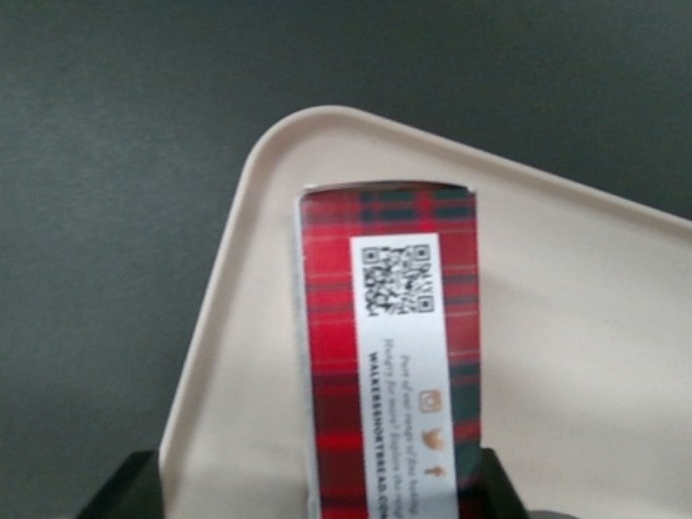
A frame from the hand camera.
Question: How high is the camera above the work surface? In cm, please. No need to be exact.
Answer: roughly 23 cm

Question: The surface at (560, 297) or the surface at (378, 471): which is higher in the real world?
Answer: the surface at (378, 471)

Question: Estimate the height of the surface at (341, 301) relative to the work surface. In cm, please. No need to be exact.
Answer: roughly 11 cm

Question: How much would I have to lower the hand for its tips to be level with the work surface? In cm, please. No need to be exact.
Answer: roughly 7 cm

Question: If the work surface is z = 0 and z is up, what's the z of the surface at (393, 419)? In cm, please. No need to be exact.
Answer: roughly 11 cm

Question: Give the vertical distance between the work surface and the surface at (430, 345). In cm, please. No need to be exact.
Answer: roughly 11 cm

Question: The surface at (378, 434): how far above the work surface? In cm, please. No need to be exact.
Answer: roughly 10 cm

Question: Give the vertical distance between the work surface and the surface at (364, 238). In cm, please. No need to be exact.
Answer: roughly 11 cm

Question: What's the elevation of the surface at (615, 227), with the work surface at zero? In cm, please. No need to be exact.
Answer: roughly 0 cm

